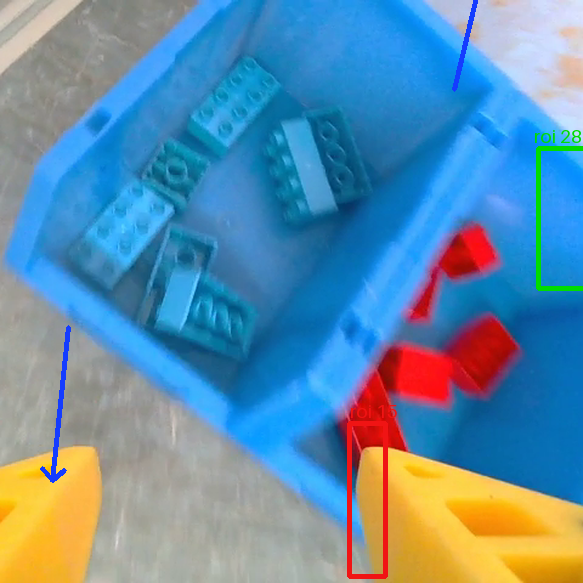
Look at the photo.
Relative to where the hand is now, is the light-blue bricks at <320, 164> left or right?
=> right
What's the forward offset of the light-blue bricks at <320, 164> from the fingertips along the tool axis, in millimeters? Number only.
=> 246
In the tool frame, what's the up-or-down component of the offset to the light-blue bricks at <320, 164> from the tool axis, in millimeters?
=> up 12
